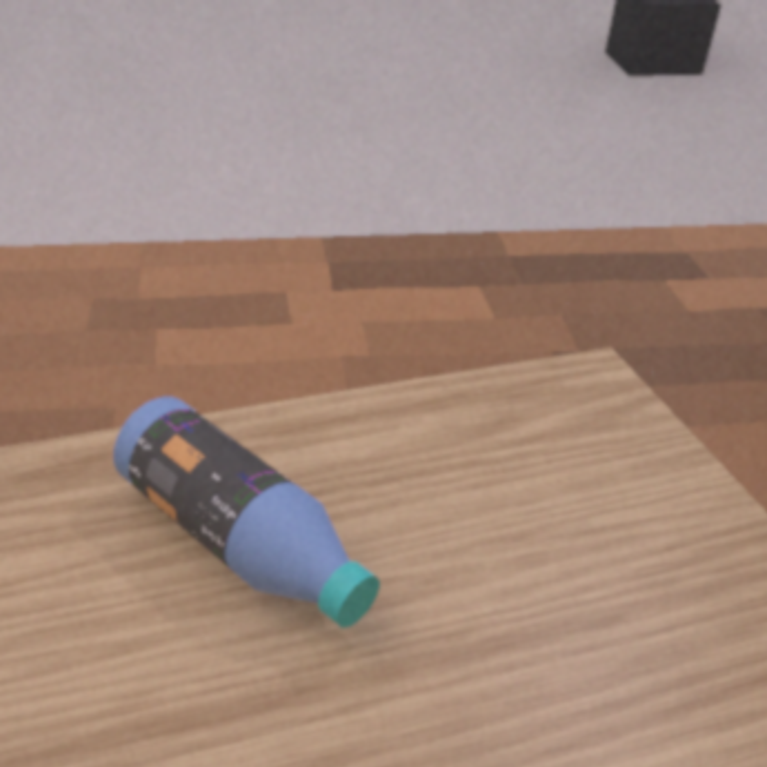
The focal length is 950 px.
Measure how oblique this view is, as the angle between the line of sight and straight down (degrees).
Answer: 53
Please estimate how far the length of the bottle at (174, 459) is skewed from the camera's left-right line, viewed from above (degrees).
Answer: 42
